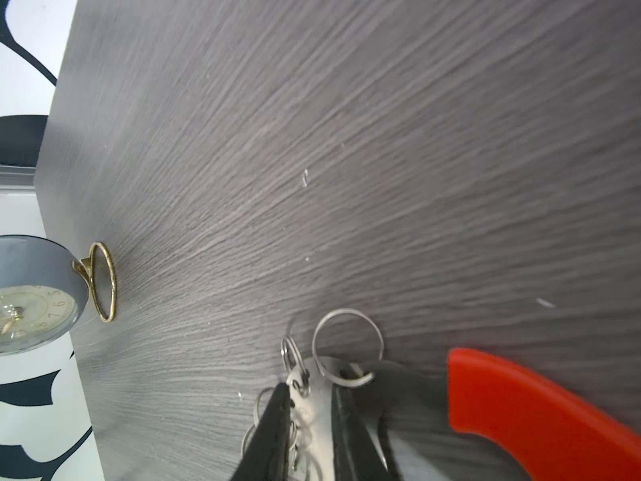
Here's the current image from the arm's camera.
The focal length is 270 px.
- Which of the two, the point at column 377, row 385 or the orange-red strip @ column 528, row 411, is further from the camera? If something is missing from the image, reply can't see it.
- The point at column 377, row 385
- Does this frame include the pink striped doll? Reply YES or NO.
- NO
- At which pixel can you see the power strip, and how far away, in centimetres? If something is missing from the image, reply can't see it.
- can't see it
